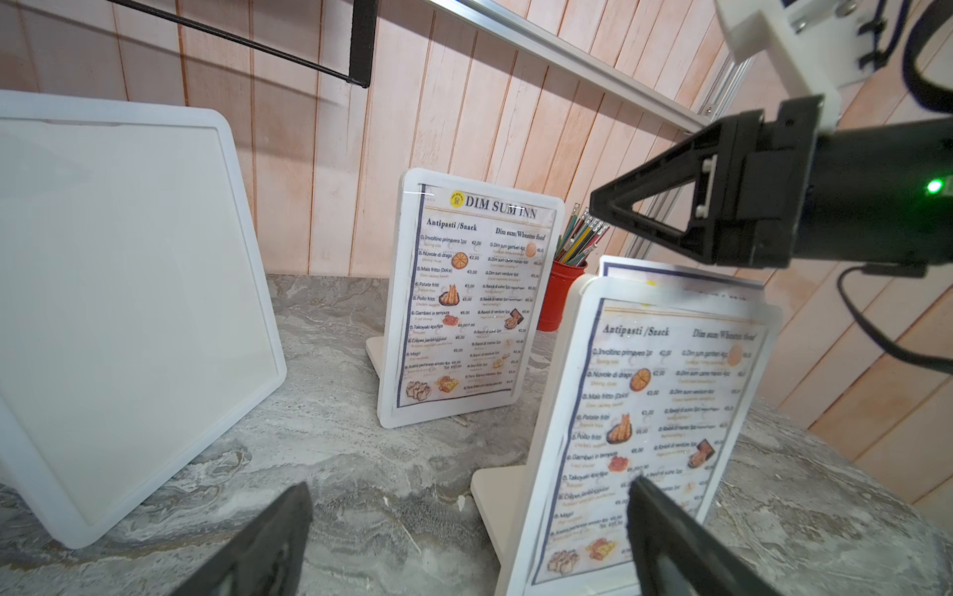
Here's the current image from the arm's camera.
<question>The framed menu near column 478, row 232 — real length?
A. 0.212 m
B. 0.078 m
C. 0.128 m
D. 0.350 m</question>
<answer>A</answer>
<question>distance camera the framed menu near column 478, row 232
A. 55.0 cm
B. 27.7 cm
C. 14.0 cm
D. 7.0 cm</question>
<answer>B</answer>
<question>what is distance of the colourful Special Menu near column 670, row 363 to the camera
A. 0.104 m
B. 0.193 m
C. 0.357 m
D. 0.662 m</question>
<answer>B</answer>
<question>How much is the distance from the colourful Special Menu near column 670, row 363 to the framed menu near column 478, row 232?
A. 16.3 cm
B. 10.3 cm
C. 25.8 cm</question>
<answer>A</answer>
